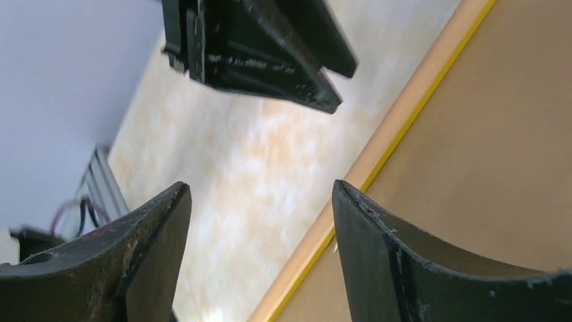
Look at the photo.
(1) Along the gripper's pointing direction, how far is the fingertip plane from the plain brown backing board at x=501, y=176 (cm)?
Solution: 2.9 cm
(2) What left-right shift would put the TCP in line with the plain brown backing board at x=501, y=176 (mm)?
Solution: right: 129 mm
